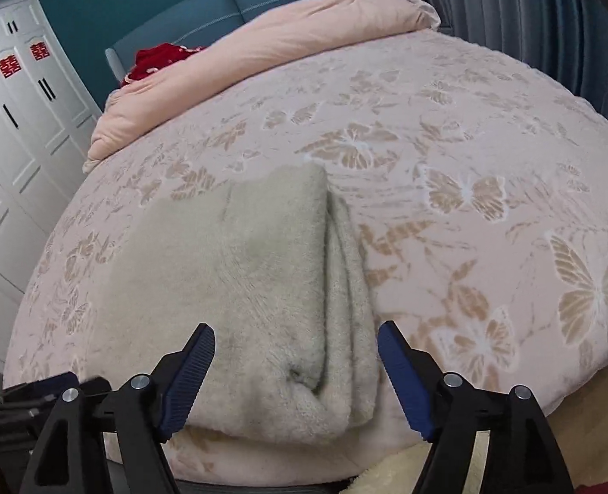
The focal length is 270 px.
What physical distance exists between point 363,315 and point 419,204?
0.471 ft

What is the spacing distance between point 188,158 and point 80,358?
44.7cm

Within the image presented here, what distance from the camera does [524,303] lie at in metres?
0.165

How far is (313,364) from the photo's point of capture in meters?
0.141

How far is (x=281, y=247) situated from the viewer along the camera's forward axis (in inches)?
7.48

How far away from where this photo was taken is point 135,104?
2.740 ft

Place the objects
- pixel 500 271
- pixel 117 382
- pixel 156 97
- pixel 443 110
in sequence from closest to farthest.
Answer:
pixel 117 382, pixel 500 271, pixel 443 110, pixel 156 97

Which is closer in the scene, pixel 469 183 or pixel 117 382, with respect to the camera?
pixel 117 382

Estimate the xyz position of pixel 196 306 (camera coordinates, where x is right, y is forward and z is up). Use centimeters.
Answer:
(-7.8, 18.1, -4.3)

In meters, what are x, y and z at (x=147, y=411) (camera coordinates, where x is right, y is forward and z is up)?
(-0.046, 0.058, -0.048)

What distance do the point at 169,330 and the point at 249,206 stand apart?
0.126 meters

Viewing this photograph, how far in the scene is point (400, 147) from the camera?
338 mm

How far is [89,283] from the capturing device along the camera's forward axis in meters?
0.368

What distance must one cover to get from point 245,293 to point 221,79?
984 millimetres

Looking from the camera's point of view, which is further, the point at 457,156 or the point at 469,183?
the point at 457,156

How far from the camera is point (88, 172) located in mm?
913

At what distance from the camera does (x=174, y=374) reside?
2.93 inches

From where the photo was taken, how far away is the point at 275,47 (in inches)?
32.94

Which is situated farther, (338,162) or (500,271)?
(338,162)

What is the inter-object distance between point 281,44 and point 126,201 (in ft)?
2.753

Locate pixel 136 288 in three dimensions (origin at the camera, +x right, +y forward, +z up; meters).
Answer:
(-0.153, 0.209, -0.036)

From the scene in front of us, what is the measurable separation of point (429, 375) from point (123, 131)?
48.33 inches

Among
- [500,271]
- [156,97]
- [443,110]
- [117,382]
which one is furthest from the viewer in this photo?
[156,97]
